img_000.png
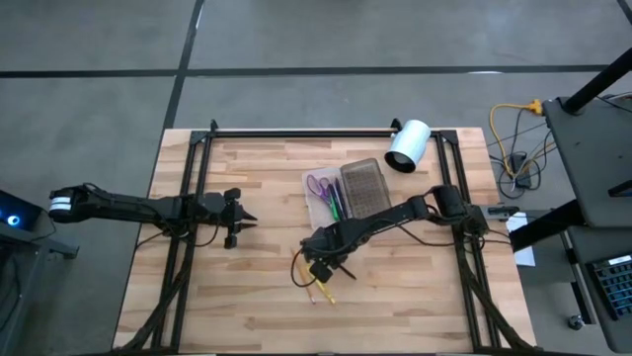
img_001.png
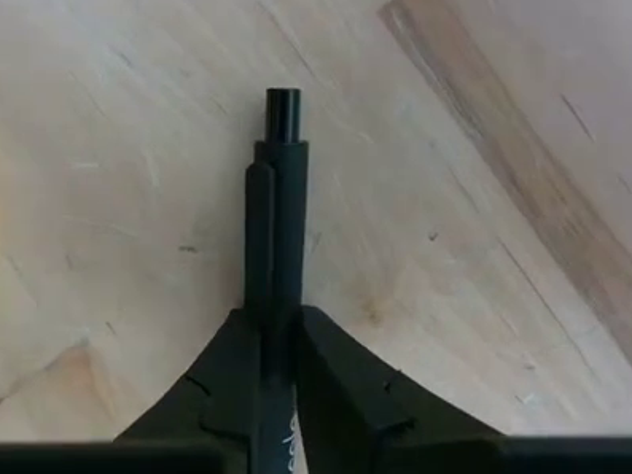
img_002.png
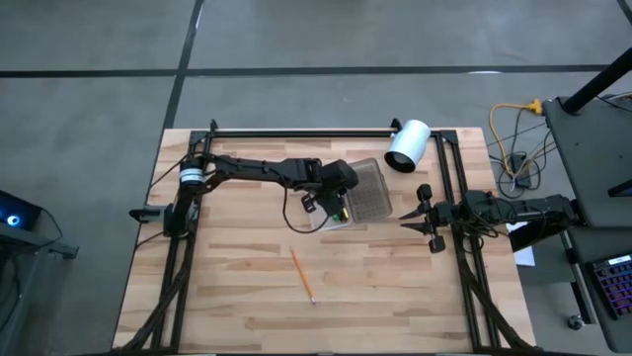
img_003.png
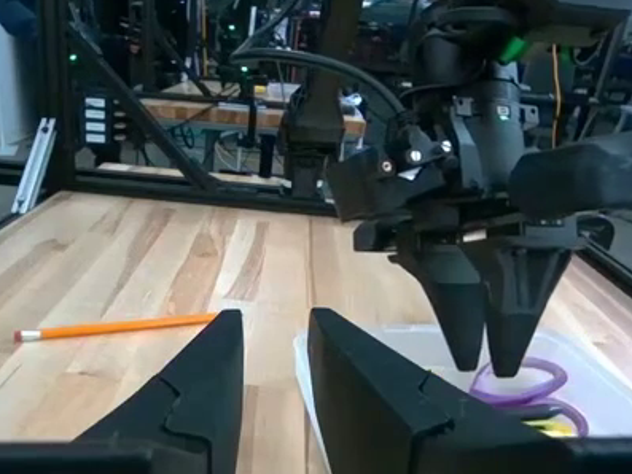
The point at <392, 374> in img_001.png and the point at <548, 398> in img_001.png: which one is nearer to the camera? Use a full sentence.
Of the point at <392, 374> in img_001.png and the point at <548, 398> in img_001.png, the camera is closer to the point at <392, 374> in img_001.png.
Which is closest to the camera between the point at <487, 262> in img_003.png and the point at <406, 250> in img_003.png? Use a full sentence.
Of the point at <487, 262> in img_003.png and the point at <406, 250> in img_003.png, the lower depth value goes to the point at <487, 262> in img_003.png.
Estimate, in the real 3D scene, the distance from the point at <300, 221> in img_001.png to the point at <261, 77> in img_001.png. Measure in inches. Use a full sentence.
Going straight from the point at <300, 221> in img_001.png to the point at <261, 77> in img_001.png covers 0.9 inches.
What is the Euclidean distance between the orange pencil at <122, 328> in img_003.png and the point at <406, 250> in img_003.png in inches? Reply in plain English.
Straight-line distance, the orange pencil at <122, 328> in img_003.png to the point at <406, 250> in img_003.png: 9.6 inches.
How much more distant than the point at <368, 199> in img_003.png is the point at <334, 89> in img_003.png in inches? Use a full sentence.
From the viewpoint, the point at <334, 89> in img_003.png is farther than the point at <368, 199> in img_003.png by approximately 15.8 inches.
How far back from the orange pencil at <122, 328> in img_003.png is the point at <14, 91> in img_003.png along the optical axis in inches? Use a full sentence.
Relative to the camera, the point at <14, 91> in img_003.png is deeper than the orange pencil at <122, 328> in img_003.png by 121.0 inches.
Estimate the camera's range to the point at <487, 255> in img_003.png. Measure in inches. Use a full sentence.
The estimated depth of the point at <487, 255> in img_003.png from the camera is 10.9 inches.
